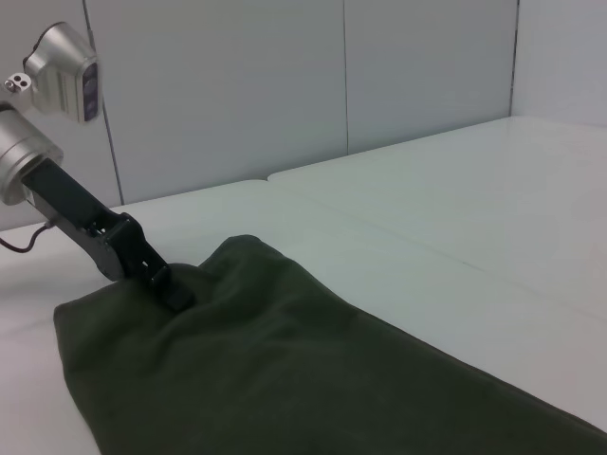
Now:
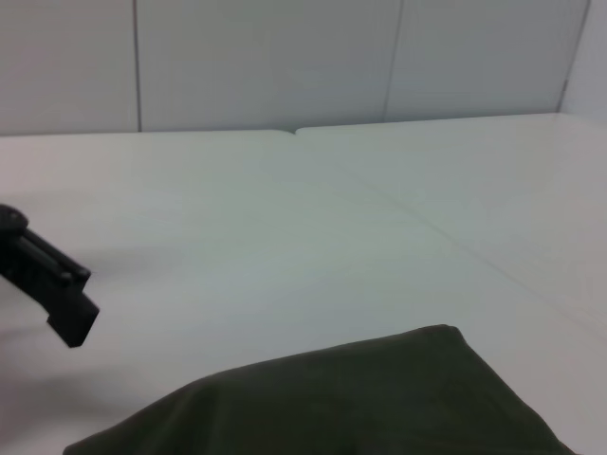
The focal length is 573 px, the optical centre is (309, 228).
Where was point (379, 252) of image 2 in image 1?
[361, 270]
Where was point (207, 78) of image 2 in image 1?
[176, 144]
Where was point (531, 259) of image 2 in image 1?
[500, 251]
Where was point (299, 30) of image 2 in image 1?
[253, 86]
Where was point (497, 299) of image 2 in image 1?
[473, 291]
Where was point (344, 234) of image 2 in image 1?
[326, 260]
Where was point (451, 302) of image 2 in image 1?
[432, 302]
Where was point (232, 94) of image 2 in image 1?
[203, 154]
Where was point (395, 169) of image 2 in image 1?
[365, 194]
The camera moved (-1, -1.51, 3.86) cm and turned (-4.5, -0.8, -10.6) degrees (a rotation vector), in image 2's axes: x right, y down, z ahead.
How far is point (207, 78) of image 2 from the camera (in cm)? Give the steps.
Match in image 1: (176, 144)
Lens distortion: small
With the camera's turn undone = (176, 144) rotated by (4.5, 0.8, 10.6) degrees = (204, 75)
Shift in x = 204 − 207 = -3 px, too small to triangulate
Estimated depth ≈ 77.0 cm
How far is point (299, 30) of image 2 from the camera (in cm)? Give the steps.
Match in image 1: (253, 86)
Lens distortion: small
With the camera's turn undone = (253, 86) rotated by (4.5, 0.8, 10.6) degrees = (292, 30)
Shift in x = 292 − 299 = -7 px, too small to triangulate
Estimated depth ≈ 79.7 cm
